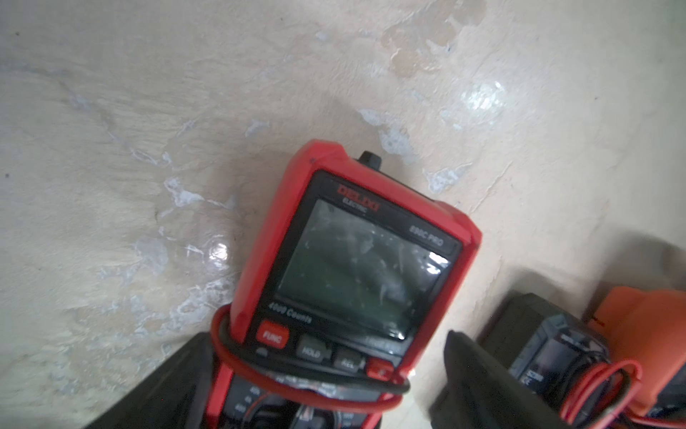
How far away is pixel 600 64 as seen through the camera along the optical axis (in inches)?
5.31

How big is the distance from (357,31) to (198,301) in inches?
5.93

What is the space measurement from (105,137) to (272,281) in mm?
98

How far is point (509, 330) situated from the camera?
0.151 metres

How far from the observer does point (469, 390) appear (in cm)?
8.4

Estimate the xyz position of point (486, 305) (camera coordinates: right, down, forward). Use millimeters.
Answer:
(103, 61, 162)

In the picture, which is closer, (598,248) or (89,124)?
(89,124)

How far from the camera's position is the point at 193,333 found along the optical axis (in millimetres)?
133

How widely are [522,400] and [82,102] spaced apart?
0.186m

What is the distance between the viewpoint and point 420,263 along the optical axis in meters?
0.087

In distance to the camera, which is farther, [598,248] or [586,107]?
[598,248]

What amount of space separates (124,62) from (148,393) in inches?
4.58

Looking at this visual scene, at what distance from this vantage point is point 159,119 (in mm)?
107

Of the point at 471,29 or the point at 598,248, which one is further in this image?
the point at 598,248

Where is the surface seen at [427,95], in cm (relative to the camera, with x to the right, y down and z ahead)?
(4.8, -5.5, 12.4)

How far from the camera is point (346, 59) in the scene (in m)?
0.114

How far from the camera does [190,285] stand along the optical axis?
0.416 ft

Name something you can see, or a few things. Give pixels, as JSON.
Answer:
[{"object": "red multimeter", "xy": [356, 260]}]
